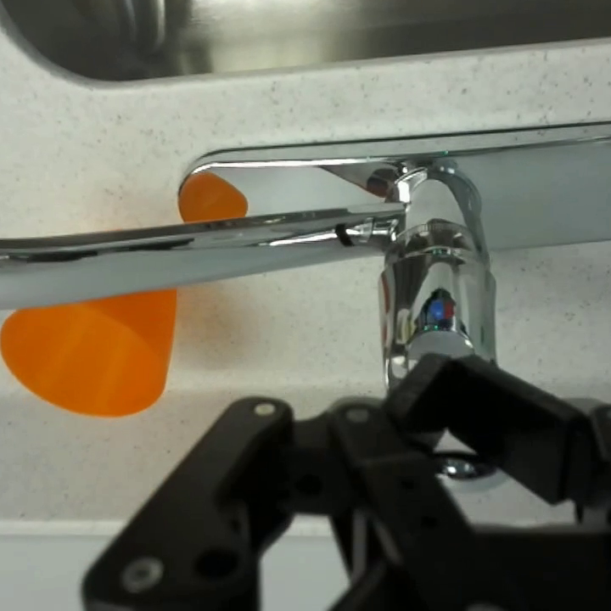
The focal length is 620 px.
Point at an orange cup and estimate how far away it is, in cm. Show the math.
Position in the image: (92, 356)
Opposite edges: (9, 372), (172, 349)
Size in the image = sqrt((172 - 9)^2 + (372 - 349)^2) = 165 px
Physical size ≈ 7.8 cm
Distance from the camera = focal length * physical size / size in the image = 620 * 7.8 / 165 = 29.3 cm
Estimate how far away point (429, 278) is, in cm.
23.4
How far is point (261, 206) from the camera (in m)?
0.318
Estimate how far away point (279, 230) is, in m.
0.232
